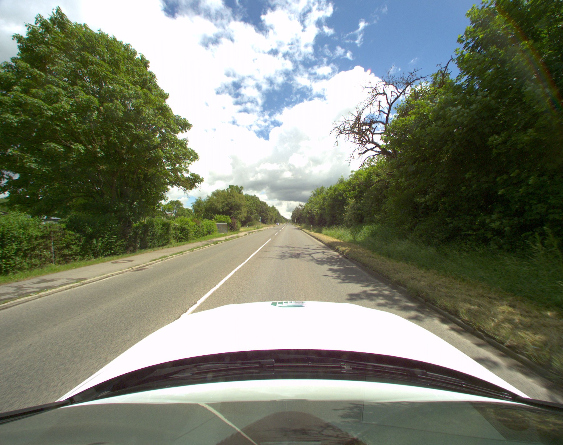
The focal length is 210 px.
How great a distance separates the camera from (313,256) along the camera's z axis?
30.6 feet

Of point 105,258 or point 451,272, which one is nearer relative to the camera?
point 451,272

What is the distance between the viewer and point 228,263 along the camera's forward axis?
8189 mm

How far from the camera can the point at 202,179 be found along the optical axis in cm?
1673

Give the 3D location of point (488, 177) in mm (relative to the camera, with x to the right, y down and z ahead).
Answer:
(6647, -1402, 6904)

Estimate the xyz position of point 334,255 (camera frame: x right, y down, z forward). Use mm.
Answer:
(2264, 1564, 9774)

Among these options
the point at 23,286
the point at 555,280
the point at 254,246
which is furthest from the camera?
the point at 254,246

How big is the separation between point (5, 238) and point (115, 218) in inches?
171

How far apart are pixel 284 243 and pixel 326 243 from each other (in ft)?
10.4

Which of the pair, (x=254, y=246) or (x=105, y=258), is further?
(x=254, y=246)

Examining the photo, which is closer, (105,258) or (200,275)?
(200,275)

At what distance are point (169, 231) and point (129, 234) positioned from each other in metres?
4.27

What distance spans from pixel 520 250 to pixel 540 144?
10.6 feet

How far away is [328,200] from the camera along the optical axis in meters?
31.6

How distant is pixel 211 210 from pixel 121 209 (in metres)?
25.7

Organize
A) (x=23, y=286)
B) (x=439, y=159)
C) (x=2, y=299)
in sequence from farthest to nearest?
(x=439, y=159) > (x=23, y=286) > (x=2, y=299)

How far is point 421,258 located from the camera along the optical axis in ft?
22.6

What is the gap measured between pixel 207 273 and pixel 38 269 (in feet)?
24.5

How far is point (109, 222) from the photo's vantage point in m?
11.1

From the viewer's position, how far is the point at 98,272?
24.1 ft

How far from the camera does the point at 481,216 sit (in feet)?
24.1

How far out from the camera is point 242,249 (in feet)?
41.7

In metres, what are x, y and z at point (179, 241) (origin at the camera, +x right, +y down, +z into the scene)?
(-9.43, 1.77, 18.83)
